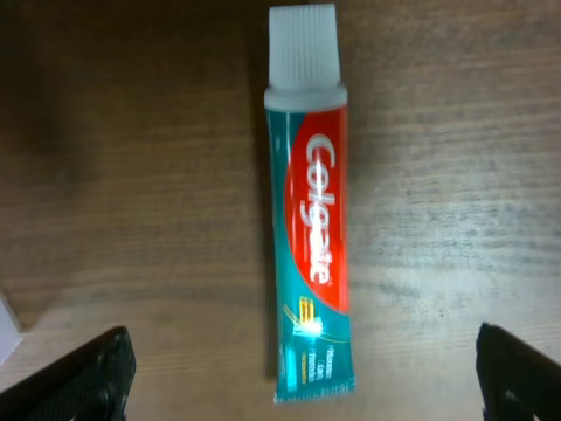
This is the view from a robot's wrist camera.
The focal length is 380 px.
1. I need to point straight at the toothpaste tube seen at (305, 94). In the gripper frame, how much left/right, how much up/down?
0.2 centimetres to the right / 5.8 centimetres up
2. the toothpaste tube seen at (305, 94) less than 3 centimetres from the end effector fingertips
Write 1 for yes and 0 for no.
0
